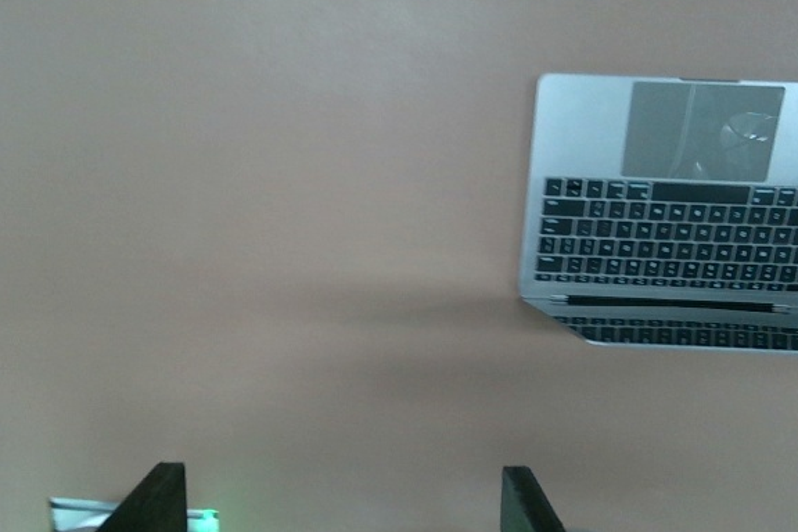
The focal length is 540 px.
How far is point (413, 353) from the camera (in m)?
0.554
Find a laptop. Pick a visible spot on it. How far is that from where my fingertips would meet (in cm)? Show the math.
Where the fingertips would meet: pixel (346, 476), depth: about 16.4 cm
Laptop: pixel (672, 222), depth: about 50.8 cm
Forward = object depth - fingertip depth = 50.8 - 16.4 = 34.4 cm
Right of the fingertips: about 28.9 cm
Down from the fingertips: about -11.1 cm
Total distance = sqrt(forward^2 + right^2 + down^2) = sqrt(34.4^2 + 28.9^2 + (-11.1)^2) = 46.3 cm
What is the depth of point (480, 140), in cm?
49.9
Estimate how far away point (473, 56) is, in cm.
48.1
